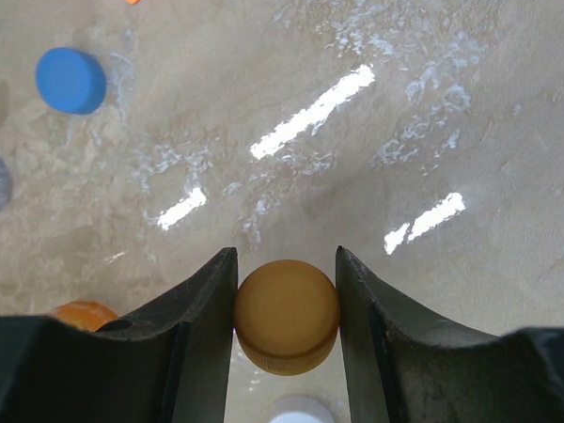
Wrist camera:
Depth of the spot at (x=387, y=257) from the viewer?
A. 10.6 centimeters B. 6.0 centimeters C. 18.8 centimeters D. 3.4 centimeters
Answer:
C. 18.8 centimeters
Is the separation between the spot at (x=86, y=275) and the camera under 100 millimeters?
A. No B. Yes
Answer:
A. No
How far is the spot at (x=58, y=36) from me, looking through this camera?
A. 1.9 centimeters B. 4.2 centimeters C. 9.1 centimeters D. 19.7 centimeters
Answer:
D. 19.7 centimeters
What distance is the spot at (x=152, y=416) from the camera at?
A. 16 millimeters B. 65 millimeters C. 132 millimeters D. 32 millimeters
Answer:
B. 65 millimeters
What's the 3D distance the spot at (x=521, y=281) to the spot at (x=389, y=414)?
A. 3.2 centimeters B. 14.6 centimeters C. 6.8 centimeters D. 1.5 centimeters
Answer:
B. 14.6 centimeters
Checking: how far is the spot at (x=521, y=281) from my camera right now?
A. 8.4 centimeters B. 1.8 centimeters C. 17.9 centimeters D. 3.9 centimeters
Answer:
C. 17.9 centimeters
